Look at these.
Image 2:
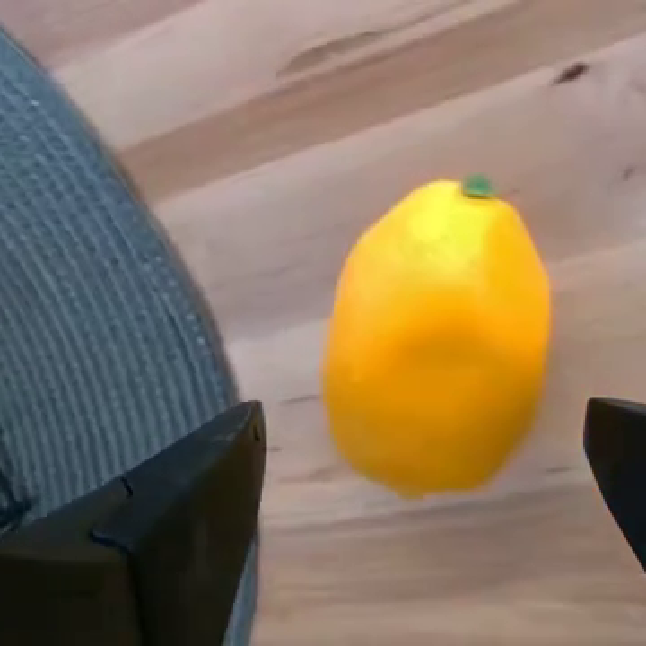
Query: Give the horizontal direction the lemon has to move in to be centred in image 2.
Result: Left.
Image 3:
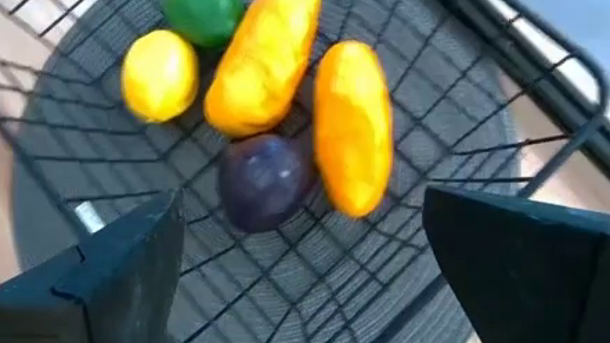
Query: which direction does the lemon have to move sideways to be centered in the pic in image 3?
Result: Right.
